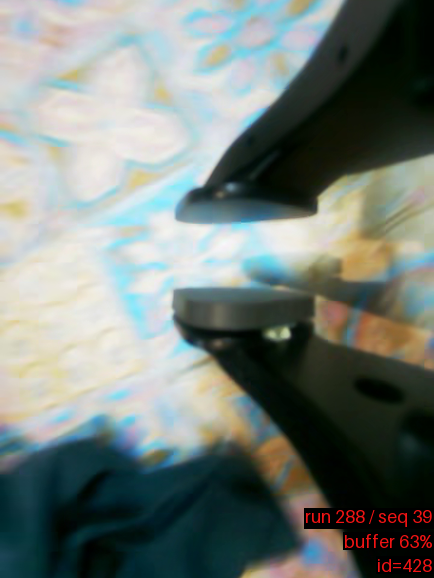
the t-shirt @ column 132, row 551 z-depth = 18 cm.
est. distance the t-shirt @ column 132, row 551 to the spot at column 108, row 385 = 8 cm.
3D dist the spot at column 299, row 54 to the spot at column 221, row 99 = 4 cm.
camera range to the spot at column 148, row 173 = 17 cm.
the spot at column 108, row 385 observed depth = 19 cm.
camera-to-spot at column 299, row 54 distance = 15 cm.
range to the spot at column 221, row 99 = 16 cm.
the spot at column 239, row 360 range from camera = 8 cm.
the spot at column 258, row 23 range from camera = 15 cm.
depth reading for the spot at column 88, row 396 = 20 cm.
